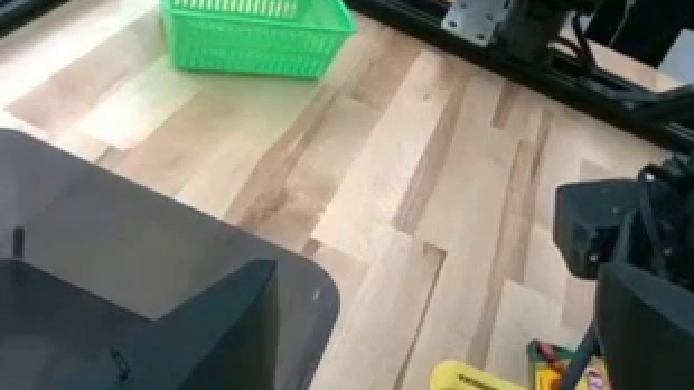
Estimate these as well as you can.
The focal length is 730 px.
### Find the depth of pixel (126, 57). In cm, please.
56.7 centimetres

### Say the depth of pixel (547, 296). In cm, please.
49.5 centimetres

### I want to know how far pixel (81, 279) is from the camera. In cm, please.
38.7 centimetres

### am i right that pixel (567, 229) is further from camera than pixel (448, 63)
no

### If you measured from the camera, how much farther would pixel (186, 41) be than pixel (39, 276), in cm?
16.5 centimetres

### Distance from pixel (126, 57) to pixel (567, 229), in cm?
37.0 centimetres

